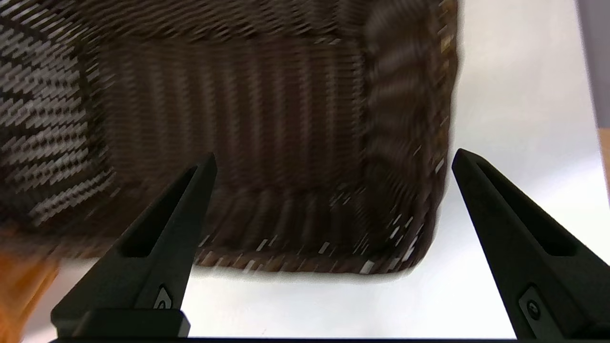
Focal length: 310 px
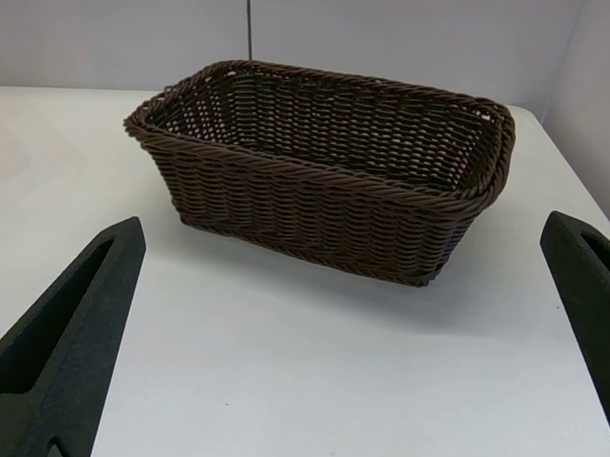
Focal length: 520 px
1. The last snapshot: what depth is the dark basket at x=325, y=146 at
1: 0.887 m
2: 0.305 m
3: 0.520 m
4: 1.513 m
3: 0.520 m
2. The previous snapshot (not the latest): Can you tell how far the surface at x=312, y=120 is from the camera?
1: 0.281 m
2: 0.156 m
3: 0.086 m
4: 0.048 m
1: 0.281 m
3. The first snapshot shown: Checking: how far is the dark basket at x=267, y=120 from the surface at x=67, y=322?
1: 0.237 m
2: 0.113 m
1: 0.237 m
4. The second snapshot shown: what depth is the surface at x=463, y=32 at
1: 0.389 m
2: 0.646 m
2: 0.646 m
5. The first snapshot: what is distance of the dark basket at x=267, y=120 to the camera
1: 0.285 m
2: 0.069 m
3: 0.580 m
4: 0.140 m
1: 0.285 m
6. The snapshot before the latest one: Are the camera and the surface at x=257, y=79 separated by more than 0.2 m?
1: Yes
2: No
1: Yes
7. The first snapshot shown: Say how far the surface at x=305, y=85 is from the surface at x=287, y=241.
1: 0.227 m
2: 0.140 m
2: 0.140 m
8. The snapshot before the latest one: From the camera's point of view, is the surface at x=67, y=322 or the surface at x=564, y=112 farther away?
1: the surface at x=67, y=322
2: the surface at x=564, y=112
2: the surface at x=564, y=112
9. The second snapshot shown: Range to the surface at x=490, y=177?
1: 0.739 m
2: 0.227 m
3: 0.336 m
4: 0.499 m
3: 0.336 m
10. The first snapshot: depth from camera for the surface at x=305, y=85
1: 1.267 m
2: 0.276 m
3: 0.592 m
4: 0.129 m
2: 0.276 m
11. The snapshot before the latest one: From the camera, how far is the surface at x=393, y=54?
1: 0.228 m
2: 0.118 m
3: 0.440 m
1: 0.228 m
